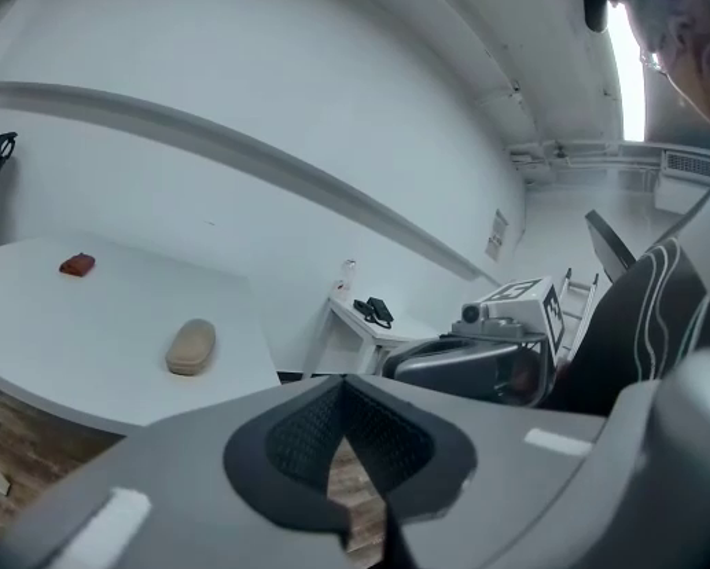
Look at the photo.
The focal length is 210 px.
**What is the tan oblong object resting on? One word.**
Table

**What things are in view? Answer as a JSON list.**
["white tables", "tan oblong object", "reddish-brown object", "black object with a cable or strap", "clear bottle", "ladder", "gripper", "person", "ceiling light", "box with black-and-white markers"]

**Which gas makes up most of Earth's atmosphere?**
Nitrogen

**Which one is deeper in the image, the point at x=460, y=242 or the point at x=261, y=237? Format: JSON**
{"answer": "point at x=460, y=242"}

**What's the range from the camera to the case located at x=188, y=345 in m? Format: JSON**
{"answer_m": 0.33}

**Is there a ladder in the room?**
Yes, in the background

**distance from the point at x=460, y=242 to the case located at x=188, y=345 in m? Format: JSON**
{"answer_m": 2.01}

